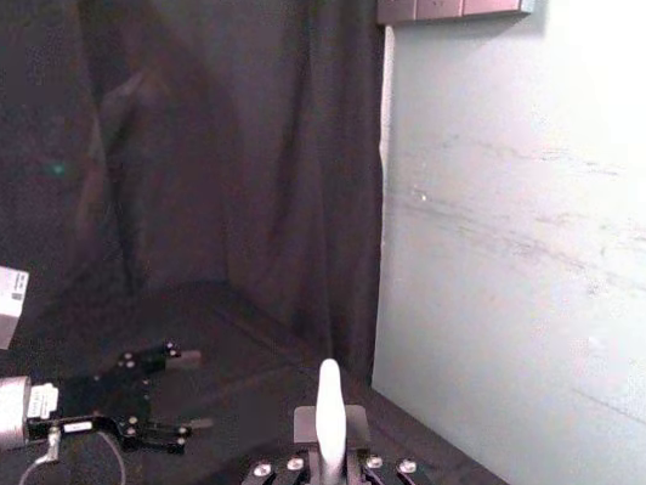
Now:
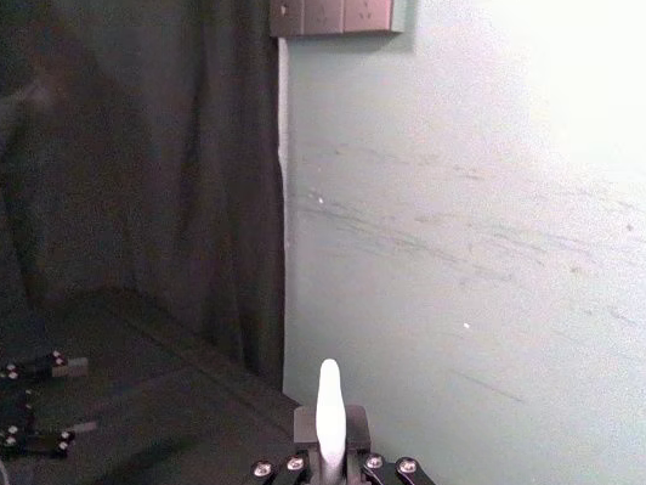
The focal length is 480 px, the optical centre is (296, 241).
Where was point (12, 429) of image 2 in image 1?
[132, 420]
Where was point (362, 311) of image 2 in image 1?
[466, 317]
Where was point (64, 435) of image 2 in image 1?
[182, 430]
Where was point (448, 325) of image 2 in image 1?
[570, 337]
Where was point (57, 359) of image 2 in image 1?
[171, 350]
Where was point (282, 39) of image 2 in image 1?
[389, 26]
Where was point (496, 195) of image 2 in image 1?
[640, 193]
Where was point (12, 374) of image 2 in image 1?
[130, 363]
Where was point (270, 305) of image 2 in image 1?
[363, 306]
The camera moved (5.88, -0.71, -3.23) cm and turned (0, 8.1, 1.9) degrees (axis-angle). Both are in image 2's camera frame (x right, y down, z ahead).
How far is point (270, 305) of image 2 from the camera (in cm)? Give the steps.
In image 1: (363, 306)
Lens distortion: small
Without the rotation = (363, 306) rotated by (0, -8.1, -1.9) degrees = (297, 304)
Parallax in x = 297 - 270 = 27 px
Pixels from centre = 297 - 296 = 1 px
Depth = (focal length * move right - pixels from centre * move ahead) / parallax = (480 * 5.88 - 1 * (-3.23)) / 27 = (2822.4 - (-3.23)) / 27 = 2825.63 / 27 = 104.7 cm
